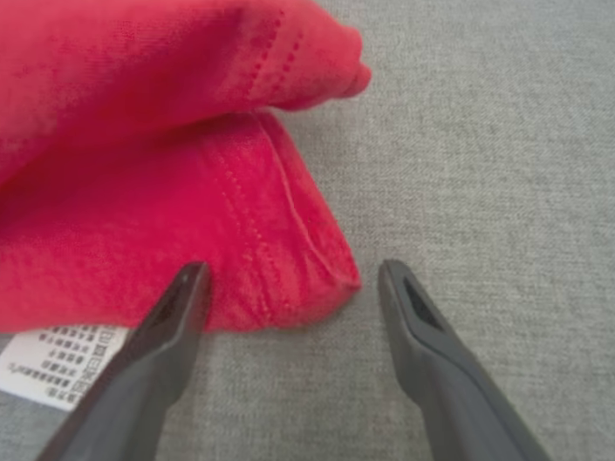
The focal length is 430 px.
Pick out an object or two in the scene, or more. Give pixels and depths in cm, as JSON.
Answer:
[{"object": "care label", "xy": [55, 364], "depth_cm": 9.3}]

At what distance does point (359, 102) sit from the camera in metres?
0.132

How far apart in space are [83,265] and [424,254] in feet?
0.266

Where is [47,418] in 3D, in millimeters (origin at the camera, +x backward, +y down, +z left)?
(-88, 39, 54)

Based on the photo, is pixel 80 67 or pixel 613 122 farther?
pixel 613 122

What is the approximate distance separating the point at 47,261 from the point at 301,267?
5.9 cm

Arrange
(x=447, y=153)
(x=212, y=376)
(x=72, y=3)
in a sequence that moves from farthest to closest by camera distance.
(x=447, y=153)
(x=212, y=376)
(x=72, y=3)

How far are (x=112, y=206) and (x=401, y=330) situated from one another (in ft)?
0.236

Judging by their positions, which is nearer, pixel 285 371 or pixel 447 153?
pixel 285 371

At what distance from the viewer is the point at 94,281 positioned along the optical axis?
97 millimetres

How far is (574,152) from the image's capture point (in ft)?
0.403

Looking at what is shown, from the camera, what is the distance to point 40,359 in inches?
3.69

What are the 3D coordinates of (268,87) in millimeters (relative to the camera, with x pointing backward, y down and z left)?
(-86, -29, 8)

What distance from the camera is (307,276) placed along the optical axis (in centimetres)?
9.6

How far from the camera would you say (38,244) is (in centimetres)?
9.9

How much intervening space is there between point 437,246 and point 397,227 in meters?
0.011

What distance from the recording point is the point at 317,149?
0.122 metres

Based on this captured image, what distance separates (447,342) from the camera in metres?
0.079
